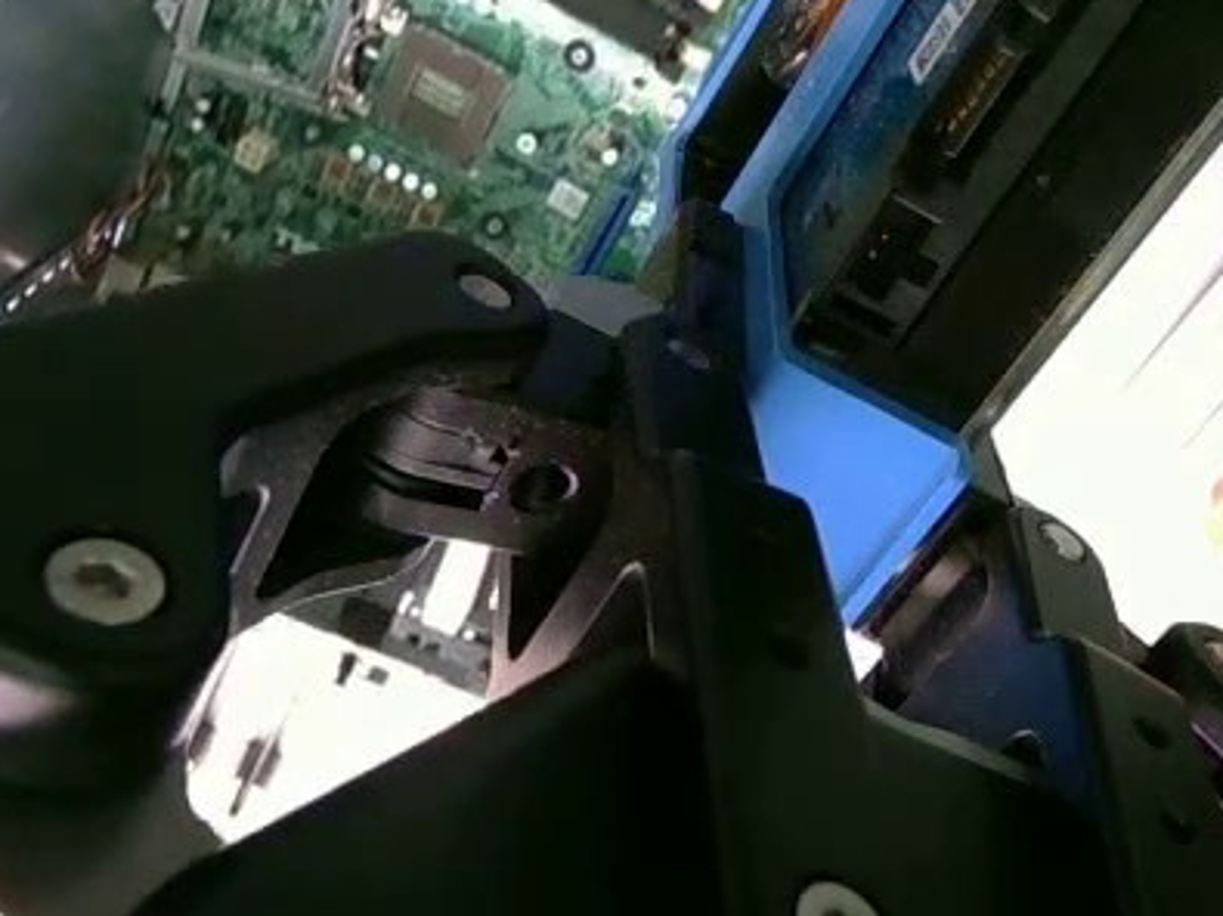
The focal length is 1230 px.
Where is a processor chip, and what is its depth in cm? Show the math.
Pixel: (441, 97)
Opposite edges: (388, 67), (493, 119)
Apparent size = sqrt((493 - 388)**2 + (119 - 67)**2) = 117 px
Physical size ~ 4.1 cm
Depth = focal length * physical size / apparent size = 1230 * 4.1 / 117 = 43.1 cm
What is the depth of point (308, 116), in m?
0.45
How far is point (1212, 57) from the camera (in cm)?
12.1
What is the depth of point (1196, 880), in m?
0.08
